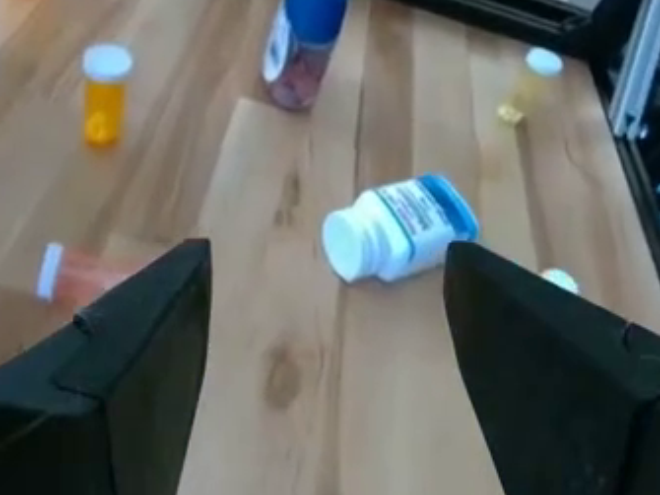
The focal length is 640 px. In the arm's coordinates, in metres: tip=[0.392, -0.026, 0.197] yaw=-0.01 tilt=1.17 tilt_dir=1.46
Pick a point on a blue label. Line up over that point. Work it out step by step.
Blue label: at (396, 227)
Spot straight below the gripper: below the picture
Error right in the picture ≈ 0.097 m
Error up in the picture ≈ 0.171 m
Picture right, in the arm's axes = (cos(yaw), sin(yaw)) = (cos(-0.01), sin(-0.01)) = (1.000, -0.010)
Picture up, in the arm's axes = (-sin(yaw), cos(yaw)) = (0.010, 1.000)
Move = error right * picture right + error up * picture up = 0.097 * (1.000, -0.010) + 0.171 * (0.010, 1.000) = (0.099, 0.170) m
Goal = tip + move = (0.392, -0.026) + (0.099, 0.170) = (0.491, 0.144) m
Length of the move = sqrt(0.099^2 + 0.170^2) = 0.197 m
Lined up already (within 0.02 m)? 0.197 >= 0.02, so no
